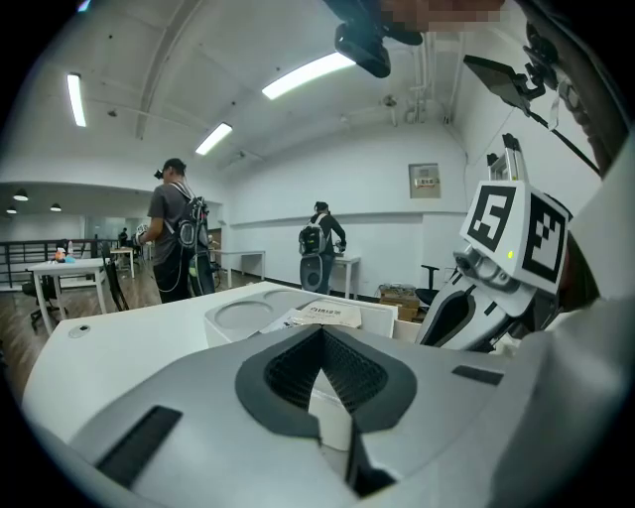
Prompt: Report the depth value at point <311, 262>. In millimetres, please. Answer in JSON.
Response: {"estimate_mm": 1784}

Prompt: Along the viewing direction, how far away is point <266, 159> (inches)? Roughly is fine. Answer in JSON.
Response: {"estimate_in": 129}

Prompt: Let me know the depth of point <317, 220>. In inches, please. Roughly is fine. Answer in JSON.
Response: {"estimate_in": 77}

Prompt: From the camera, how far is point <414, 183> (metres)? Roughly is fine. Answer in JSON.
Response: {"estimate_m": 1.96}

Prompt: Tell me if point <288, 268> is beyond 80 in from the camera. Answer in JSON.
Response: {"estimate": true}

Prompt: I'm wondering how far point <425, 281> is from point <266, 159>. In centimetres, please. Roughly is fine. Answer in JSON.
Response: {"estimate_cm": 424}

